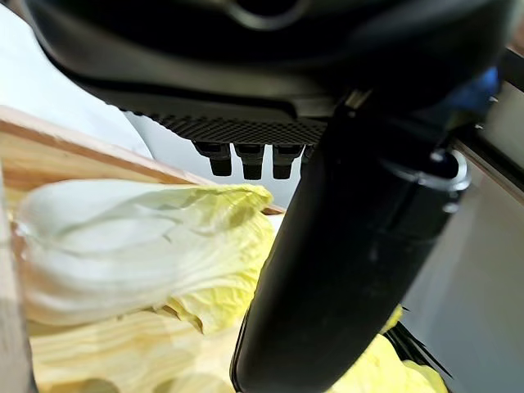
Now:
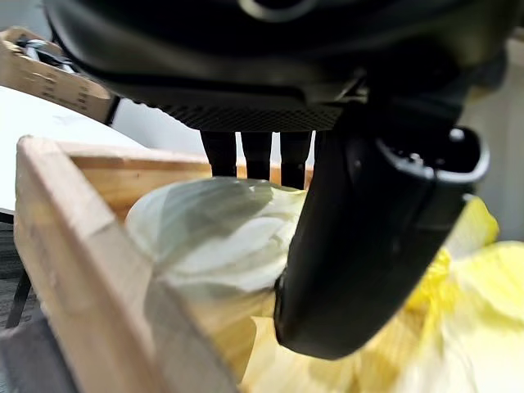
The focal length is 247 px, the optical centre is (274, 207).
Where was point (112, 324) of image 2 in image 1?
out of view
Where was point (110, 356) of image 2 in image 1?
out of view
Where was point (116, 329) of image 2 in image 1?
out of view
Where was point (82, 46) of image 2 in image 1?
on the gripper
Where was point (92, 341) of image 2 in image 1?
out of view
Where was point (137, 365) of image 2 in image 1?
out of view
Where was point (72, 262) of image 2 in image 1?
out of view
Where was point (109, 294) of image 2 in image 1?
out of view
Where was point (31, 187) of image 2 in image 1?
out of view
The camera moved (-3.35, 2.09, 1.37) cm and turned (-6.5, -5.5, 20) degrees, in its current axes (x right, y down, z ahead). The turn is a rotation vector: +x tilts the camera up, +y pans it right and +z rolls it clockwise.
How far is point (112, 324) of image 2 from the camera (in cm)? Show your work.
In image 1: out of view, so can't triangulate
Depth by eye ~ 8.7 cm
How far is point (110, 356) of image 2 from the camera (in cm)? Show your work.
In image 1: out of view, so can't triangulate
Depth by eye ~ 8.8 cm
